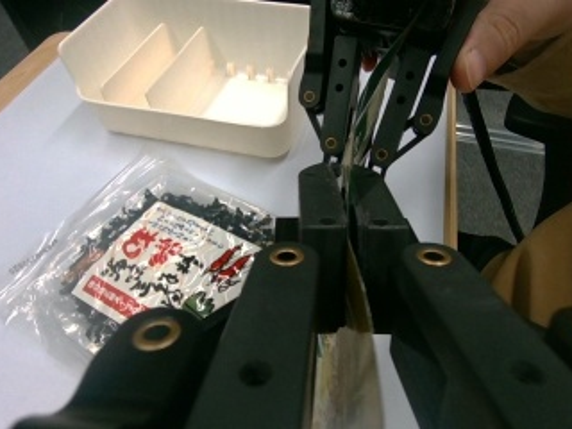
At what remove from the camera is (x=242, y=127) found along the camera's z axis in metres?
0.355

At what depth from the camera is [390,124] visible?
163 millimetres

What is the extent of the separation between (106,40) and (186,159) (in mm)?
153

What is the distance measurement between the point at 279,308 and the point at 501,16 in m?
0.159

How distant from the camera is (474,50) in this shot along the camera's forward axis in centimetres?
14.5

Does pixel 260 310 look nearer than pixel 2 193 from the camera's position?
Yes

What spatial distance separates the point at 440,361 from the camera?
0.060 metres

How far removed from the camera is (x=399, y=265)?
7.6 centimetres

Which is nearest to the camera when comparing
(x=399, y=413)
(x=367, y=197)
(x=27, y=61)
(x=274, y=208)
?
(x=367, y=197)

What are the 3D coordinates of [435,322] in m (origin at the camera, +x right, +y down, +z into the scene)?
(0.024, 0.018, 0.061)

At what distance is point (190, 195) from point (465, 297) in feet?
1.033

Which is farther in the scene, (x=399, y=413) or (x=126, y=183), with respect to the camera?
(x=126, y=183)

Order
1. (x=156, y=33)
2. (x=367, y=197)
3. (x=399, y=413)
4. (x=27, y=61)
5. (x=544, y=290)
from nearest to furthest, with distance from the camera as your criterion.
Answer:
1. (x=367, y=197)
2. (x=399, y=413)
3. (x=544, y=290)
4. (x=156, y=33)
5. (x=27, y=61)

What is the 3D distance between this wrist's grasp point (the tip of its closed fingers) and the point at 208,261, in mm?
211

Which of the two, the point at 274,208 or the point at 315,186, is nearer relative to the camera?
the point at 315,186

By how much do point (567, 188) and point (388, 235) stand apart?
39.2cm

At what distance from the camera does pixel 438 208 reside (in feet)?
1.142

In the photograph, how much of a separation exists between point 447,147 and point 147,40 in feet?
1.123

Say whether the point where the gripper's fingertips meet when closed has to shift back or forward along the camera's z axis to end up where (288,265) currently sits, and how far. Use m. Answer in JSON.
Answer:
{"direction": "back", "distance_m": 0.031}

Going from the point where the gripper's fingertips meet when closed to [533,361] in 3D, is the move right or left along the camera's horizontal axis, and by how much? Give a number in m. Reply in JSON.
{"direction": "right", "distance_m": 0.022}

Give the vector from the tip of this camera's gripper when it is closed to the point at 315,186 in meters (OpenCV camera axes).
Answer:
(-0.003, -0.003, 0.001)

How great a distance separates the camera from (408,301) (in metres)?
0.072

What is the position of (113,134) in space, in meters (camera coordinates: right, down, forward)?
(-0.188, -0.087, 0.436)

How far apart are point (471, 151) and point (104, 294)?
4.178 ft

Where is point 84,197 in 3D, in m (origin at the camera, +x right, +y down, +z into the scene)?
(-0.192, -0.016, 0.384)

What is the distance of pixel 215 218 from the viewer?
331 mm

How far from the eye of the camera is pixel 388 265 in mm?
84
